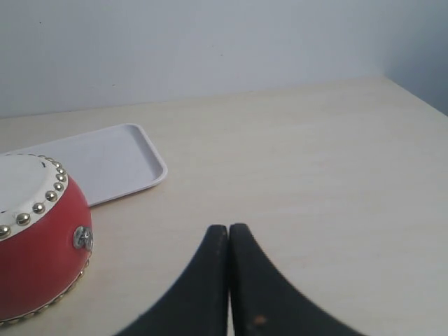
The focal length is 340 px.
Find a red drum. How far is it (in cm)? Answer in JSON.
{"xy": [35, 258], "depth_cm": 27.1}
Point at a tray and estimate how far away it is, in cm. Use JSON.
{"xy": [119, 161], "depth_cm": 50.2}
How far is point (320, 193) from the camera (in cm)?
42.1
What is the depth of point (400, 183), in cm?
42.9
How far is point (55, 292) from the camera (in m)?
0.299
